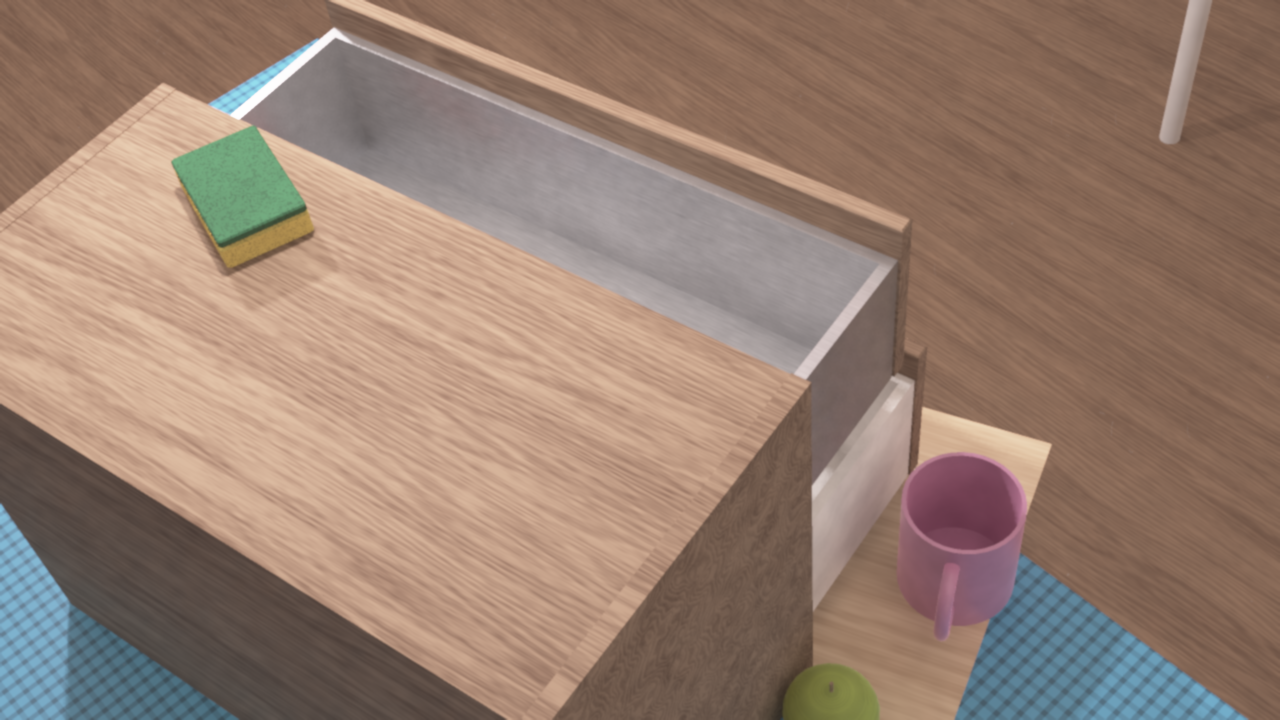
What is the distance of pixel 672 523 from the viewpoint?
2.614 ft

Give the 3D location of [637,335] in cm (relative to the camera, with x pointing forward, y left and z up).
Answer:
(87.9, 0.1, 1.4)

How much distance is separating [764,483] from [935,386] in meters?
1.20

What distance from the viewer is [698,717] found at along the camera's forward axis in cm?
91.6

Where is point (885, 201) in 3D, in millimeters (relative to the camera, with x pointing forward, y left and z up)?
(2226, -346, 223)

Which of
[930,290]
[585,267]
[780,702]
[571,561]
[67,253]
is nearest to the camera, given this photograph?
[571,561]

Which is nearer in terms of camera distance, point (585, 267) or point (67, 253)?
point (67, 253)

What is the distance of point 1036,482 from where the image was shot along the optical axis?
46.22 inches

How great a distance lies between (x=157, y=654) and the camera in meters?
1.12

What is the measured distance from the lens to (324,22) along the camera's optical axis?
102.38 inches

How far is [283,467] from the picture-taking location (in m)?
0.84

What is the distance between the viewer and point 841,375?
95.0 centimetres

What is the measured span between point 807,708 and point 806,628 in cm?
5.2

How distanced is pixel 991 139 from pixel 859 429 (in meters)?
1.24

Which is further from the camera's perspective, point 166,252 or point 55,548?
point 55,548

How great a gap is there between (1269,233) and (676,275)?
4.348 ft

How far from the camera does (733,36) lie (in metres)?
2.49

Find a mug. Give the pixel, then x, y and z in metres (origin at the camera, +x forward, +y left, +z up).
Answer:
(961, 520), at (1.142, -0.232, -0.116)
